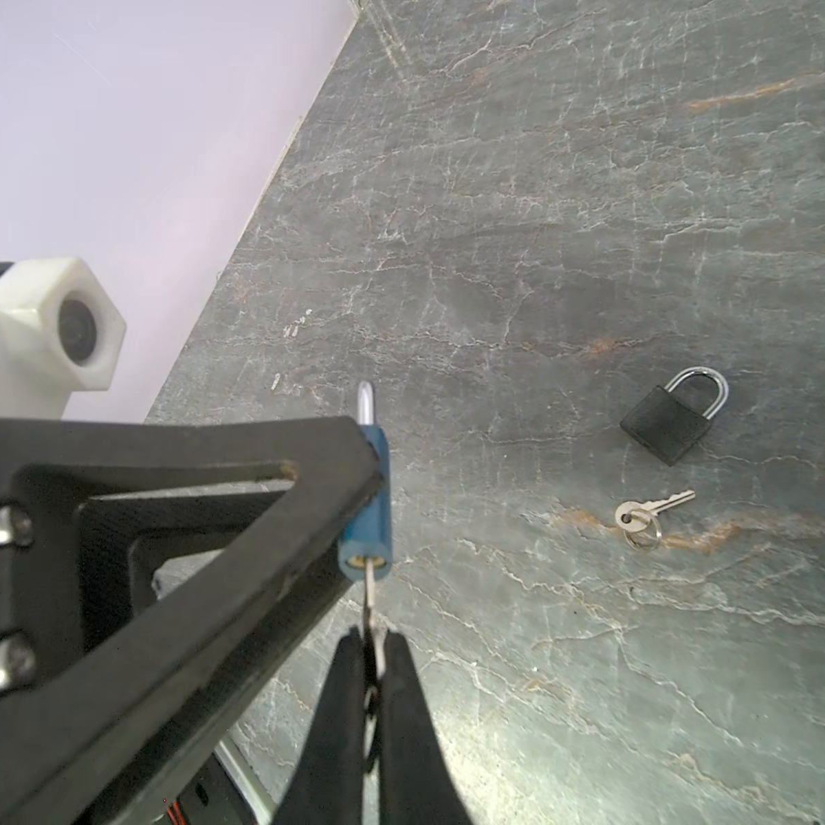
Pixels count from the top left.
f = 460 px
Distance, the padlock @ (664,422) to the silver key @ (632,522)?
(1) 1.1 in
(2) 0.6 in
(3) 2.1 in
3
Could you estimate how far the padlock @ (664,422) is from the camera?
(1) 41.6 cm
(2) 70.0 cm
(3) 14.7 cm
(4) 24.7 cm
4
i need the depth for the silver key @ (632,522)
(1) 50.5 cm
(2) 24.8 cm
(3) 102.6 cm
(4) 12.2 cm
2
